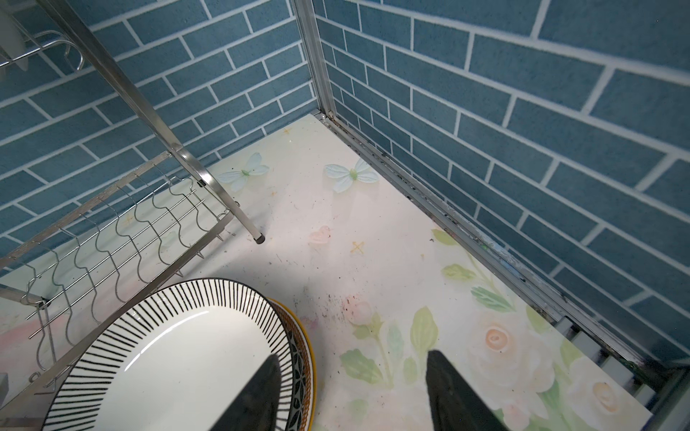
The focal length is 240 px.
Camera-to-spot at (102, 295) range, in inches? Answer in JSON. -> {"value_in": 15.9}
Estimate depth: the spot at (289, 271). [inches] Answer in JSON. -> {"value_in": 14.7}
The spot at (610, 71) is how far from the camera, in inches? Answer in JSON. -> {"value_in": 7.3}
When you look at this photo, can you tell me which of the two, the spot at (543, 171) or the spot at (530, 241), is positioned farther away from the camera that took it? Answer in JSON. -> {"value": "spot at (530, 241)"}
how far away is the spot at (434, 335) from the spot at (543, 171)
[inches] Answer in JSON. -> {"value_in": 8.4}
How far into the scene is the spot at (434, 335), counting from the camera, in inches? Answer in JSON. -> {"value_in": 11.4}
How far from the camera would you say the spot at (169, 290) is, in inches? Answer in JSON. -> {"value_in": 10.9}
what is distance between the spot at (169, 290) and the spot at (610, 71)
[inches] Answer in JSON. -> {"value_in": 17.9}
